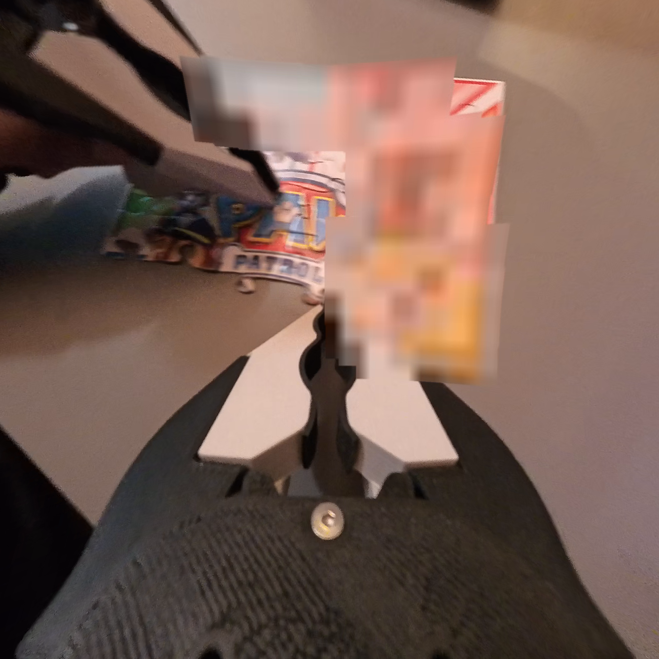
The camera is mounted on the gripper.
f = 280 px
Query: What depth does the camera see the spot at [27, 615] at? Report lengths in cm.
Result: 15.5 cm
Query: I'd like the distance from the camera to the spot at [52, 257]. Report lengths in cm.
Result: 17.8 cm
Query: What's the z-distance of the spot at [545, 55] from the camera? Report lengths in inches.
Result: 7.4 in
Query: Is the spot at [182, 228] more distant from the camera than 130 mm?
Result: yep
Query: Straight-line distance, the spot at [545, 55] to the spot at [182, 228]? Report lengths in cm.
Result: 27.0 cm
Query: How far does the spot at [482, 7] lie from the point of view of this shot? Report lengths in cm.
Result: 20.1 cm
